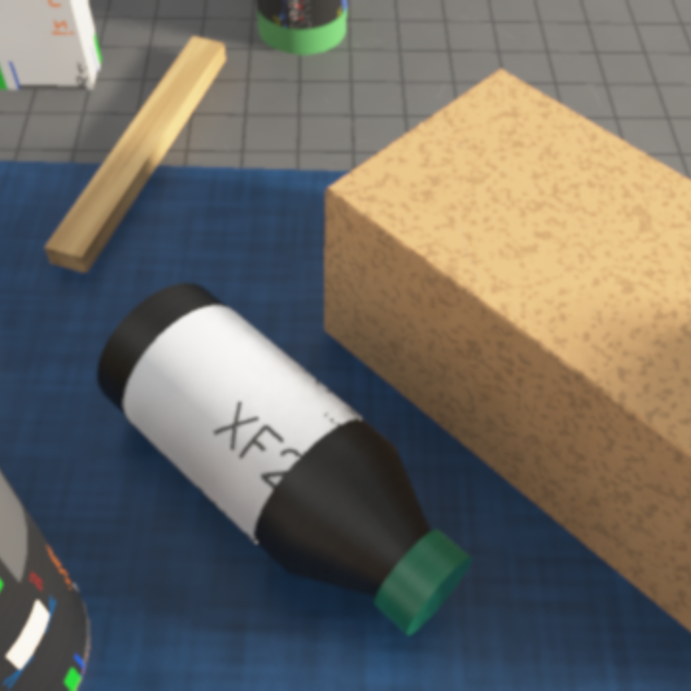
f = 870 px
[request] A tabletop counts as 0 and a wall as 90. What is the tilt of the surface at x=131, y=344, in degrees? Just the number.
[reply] 33
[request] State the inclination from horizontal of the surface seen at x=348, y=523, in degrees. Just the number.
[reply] 35
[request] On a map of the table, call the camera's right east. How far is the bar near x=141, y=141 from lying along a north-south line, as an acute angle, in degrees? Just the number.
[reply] 16
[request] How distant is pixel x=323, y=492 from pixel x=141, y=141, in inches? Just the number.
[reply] 8.6
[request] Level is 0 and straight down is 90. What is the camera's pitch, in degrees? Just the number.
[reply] 54
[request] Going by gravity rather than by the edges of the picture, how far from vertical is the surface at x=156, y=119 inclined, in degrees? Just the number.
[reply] 89
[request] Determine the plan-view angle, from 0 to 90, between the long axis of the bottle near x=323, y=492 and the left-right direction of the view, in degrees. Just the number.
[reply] 44
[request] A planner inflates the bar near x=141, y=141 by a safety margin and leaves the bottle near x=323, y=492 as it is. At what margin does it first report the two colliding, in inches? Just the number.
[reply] 2.6
